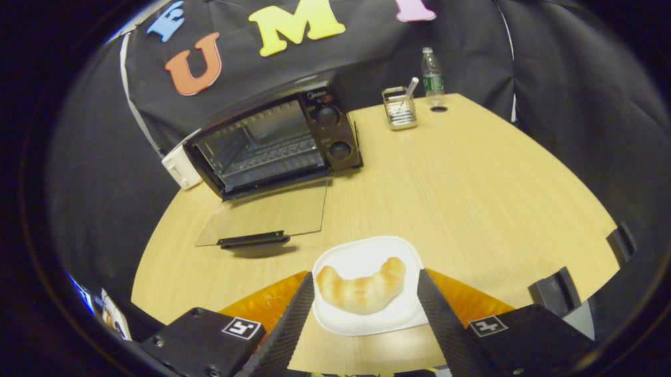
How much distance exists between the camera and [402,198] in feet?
1.052

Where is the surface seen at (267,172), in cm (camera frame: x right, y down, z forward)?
(-14.5, -3.8, 43.4)

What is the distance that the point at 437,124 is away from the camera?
0.491 m

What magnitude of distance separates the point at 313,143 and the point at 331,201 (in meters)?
0.137

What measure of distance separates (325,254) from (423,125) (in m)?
0.445

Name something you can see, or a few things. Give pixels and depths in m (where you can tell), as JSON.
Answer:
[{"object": "white plate", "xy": [368, 254], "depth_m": 0.257}, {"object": "wire holder", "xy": [400, 108]}, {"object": "water bottle", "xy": [431, 72]}, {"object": "oven", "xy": [275, 141]}, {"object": "croissant", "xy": [361, 290], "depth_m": 0.201}]

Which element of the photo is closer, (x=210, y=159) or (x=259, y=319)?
(x=259, y=319)

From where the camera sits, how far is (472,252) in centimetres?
20.8

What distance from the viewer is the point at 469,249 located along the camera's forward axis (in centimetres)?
21.3

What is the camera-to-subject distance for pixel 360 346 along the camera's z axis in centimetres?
16.4

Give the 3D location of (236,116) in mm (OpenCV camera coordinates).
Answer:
(-179, -144, 326)

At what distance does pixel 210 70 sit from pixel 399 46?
0.809 meters

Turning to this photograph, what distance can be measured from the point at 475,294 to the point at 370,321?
0.143 m

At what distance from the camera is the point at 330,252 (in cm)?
27.5

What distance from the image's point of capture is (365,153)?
460 mm

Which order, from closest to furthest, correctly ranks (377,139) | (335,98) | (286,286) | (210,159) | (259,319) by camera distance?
(259,319) < (286,286) < (335,98) < (210,159) < (377,139)

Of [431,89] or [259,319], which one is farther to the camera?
[431,89]

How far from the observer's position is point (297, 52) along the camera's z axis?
2.193ft
